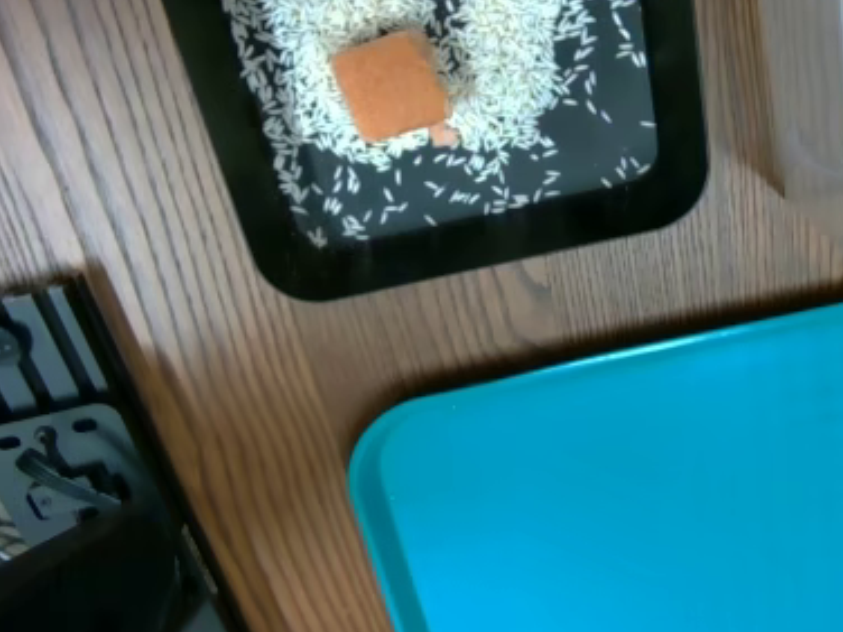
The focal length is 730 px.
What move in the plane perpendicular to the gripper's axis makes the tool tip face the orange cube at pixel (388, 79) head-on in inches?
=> In the plane perpendicular to the gripper's axis, the tool must move to align with the orange cube at pixel (388, 79) by 2.0 inches left and 0.7 inches up.
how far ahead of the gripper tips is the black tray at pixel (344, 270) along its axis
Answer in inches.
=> The approach-axis offset between the TCP and the black tray at pixel (344, 270) is 8.8 inches.
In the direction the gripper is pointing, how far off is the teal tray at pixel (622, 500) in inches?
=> The gripper's remaining advance to be level with the teal tray at pixel (622, 500) is 9.1 inches.
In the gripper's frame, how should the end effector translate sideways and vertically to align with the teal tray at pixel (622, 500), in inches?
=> To center the teal tray at pixel (622, 500) on the tool axis, the gripper moves 2.2 inches right and 8.2 inches down.
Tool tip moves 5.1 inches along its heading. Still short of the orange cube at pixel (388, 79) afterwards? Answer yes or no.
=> Yes.
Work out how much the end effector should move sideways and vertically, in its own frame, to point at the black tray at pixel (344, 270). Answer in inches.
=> The in-plane displacement from the gripper axis to the black tray at pixel (344, 270) amounts to 3.0 inches left and 2.6 inches down.
